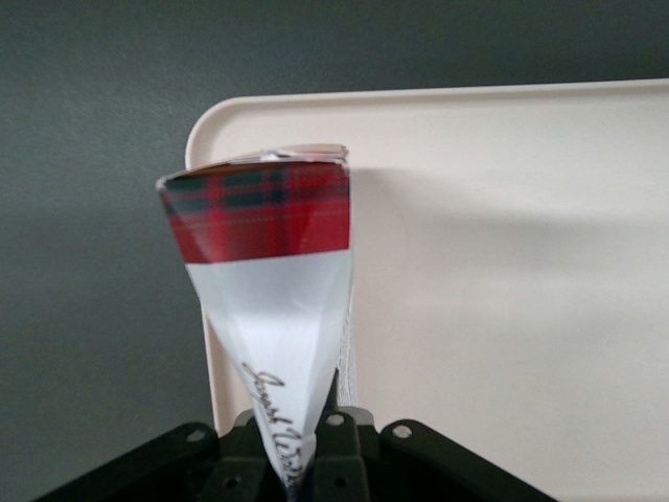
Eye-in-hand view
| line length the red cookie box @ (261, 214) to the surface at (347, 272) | 2.8 centimeters. |
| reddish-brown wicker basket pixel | Not found. |
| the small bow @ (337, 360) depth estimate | Not in the image. |
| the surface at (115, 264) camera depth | 24.9 centimeters. |
